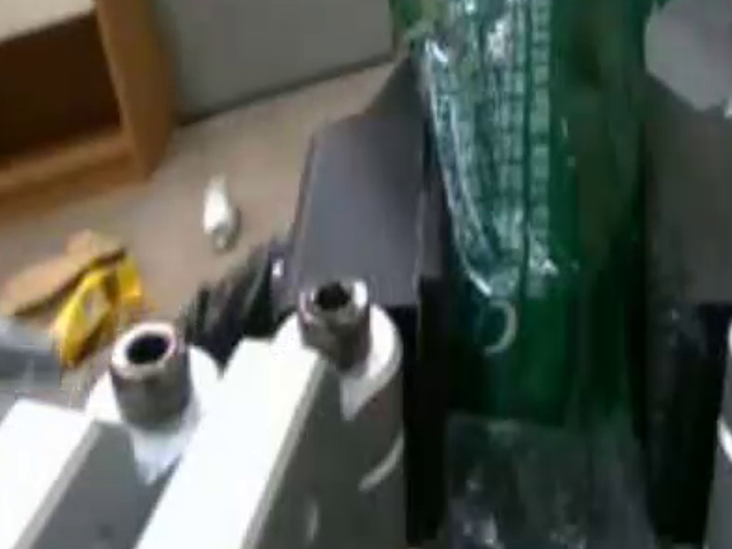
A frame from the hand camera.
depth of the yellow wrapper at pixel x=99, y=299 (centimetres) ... 124
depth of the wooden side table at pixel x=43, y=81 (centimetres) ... 193
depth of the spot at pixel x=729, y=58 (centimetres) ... 87
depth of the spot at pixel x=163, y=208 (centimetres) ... 162
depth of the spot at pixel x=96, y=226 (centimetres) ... 164
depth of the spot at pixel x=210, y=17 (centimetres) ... 195
